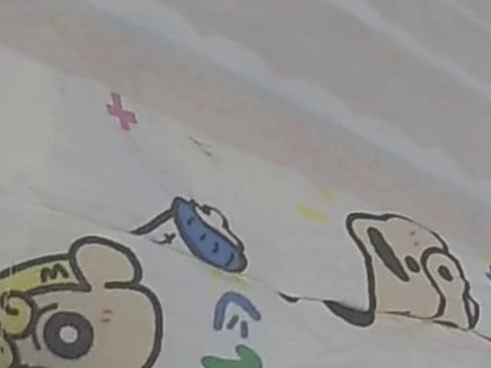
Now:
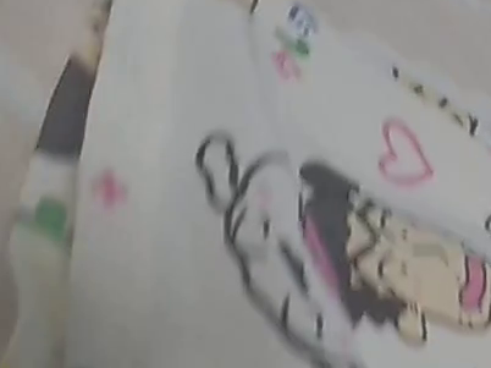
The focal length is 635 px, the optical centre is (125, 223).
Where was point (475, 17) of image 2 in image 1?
[429, 70]
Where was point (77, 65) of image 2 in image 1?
out of view
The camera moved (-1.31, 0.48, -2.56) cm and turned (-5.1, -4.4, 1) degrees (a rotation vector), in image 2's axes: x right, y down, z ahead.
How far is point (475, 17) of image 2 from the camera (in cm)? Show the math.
Same point in image 1: (429, 70)
Lens distortion: too large to triangulate
Estimated depth ≈ 25.6 cm
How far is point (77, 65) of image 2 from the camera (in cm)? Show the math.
Same point in image 1: out of view, so can't triangulate
Estimated depth ≈ 15.5 cm
